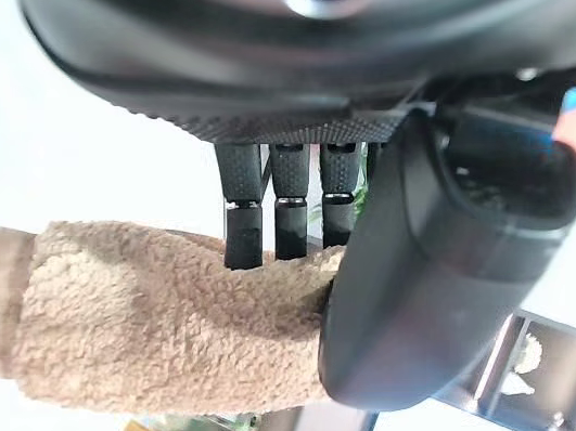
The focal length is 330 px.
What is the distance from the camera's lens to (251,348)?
9.9 cm

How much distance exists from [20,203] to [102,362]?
7.65 inches

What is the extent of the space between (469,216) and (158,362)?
0.10 m

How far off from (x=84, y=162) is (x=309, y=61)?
0.913 feet

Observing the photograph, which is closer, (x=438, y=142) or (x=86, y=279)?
(x=438, y=142)

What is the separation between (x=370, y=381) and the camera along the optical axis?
7.3 cm

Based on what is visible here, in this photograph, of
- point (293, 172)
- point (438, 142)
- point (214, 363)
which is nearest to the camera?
point (438, 142)

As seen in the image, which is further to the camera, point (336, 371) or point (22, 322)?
point (22, 322)

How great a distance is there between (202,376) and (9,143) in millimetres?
218

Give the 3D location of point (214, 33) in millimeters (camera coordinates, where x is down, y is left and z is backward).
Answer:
(-25, 10, -48)

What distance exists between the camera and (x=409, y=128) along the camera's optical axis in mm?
51

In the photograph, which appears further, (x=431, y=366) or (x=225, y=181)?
(x=225, y=181)

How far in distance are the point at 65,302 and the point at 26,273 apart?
0.02 metres

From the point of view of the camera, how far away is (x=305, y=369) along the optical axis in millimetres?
100

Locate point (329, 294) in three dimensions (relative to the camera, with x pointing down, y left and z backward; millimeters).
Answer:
(26, -14, -106)

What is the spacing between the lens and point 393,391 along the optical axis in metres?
0.07

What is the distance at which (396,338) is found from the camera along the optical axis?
61 mm

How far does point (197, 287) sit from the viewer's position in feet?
0.36

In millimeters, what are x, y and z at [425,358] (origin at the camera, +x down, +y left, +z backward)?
(29, -27, -63)

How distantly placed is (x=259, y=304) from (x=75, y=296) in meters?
0.06

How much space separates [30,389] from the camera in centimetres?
10.5

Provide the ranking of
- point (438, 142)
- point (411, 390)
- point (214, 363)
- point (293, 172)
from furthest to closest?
1. point (293, 172)
2. point (214, 363)
3. point (411, 390)
4. point (438, 142)

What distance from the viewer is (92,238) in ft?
0.39
